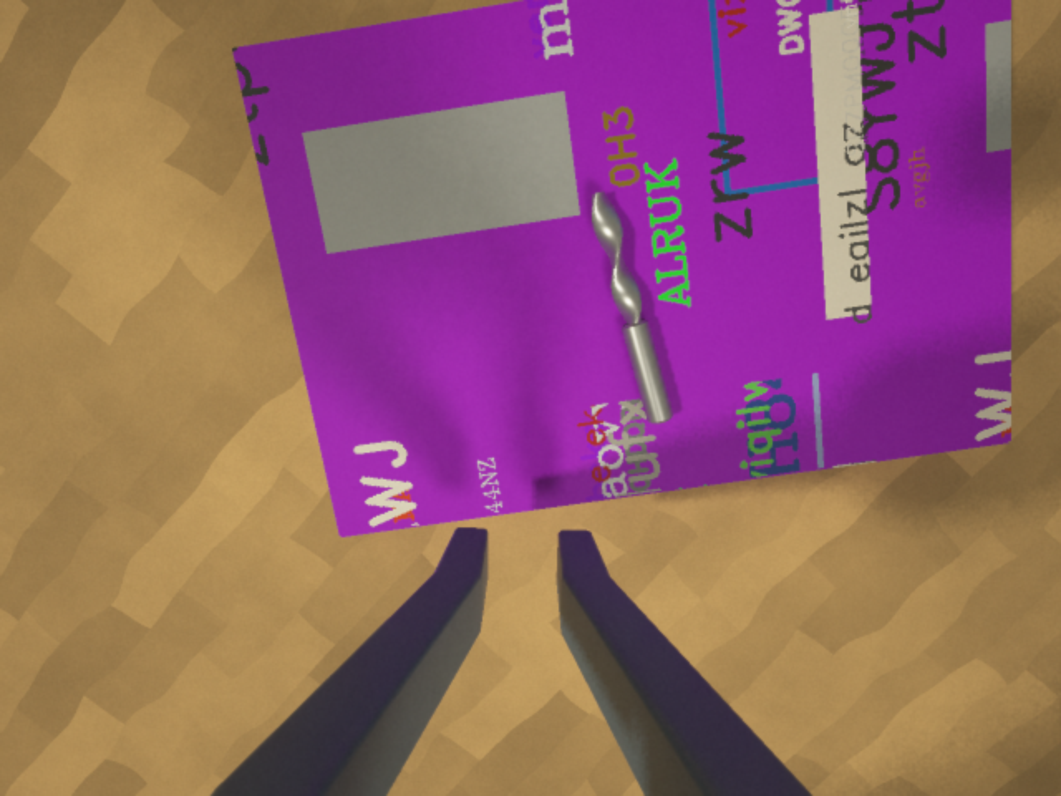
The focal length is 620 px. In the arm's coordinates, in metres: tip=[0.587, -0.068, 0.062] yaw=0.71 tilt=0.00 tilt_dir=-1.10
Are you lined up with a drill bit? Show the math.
Drill bit: pixel (632, 314)
Spot straight below the gripper: (524, 492)
Error right in the picture ~ 0.030 m
Error up in the picture ~ 0.064 m
Picture right, in the arm's axes = (cos(yaw), sin(yaw)) = (cos(0.71), sin(0.71)) = (0.758, 0.652)
Picture up, in the arm's axes = (-sin(yaw), cos(yaw)) = (-0.652, 0.758)
Move = error right * picture right + error up * picture up = 0.030 * (0.758, 0.652) + 0.064 * (-0.652, 0.758) = (-0.019, 0.068) m
Goal = tip + move = (0.587, -0.068) + (-0.019, 0.068) = (0.568, 0.000) m
Length of the move = sqrt((-0.019)**2 + 0.068**2) = 0.071 m
Lined up (within 0.02 m)? 0.071 >= 0.02, so no
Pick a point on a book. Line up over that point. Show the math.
Book: pixel (730, 198)
Spot straight below the gripper: (524, 492)
Error right in the picture ~ 0.057 m
Error up in the picture ~ 0.097 m
Picture right, in the arm's axes = (cos(yaw), sin(yaw)) = (cos(0.71), sin(0.71)) = (0.758, 0.652)
Picture up, in the arm's axes = (-sin(yaw), cos(yaw)) = (-0.652, 0.758)
Move = error right * picture right + error up * picture up = 0.057 * (0.758, 0.652) + 0.097 * (-0.652, 0.758) = (-0.020, 0.111) m
Goal = tip + move = (0.587, -0.068) + (-0.020, 0.111) = (0.567, 0.043) m
Length of the move = sqrt((-0.020)**2 + 0.111**2) = 0.113 m
Lined up before the move (within 0.02 m)? 0.113 >= 0.02, so no
